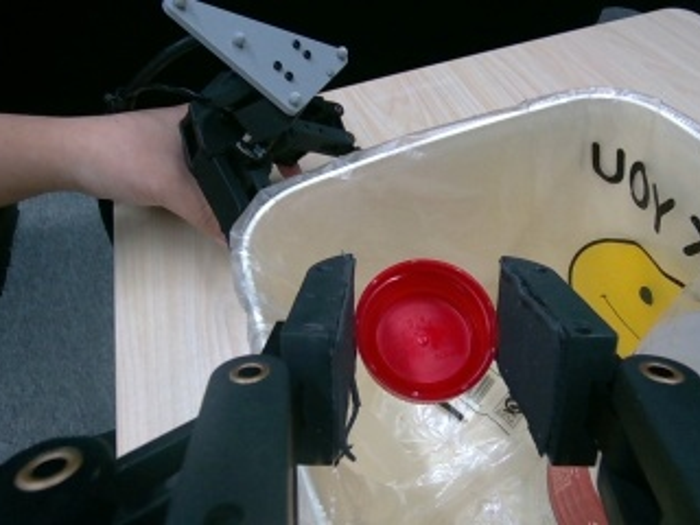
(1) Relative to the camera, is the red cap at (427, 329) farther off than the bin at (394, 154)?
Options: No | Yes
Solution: No
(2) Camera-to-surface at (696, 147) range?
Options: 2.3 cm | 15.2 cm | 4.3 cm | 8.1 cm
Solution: 15.2 cm
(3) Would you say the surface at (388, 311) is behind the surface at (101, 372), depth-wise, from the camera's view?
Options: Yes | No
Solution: No
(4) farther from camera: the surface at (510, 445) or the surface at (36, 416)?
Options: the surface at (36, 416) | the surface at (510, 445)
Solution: the surface at (36, 416)
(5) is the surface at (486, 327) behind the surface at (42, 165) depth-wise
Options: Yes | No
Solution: No
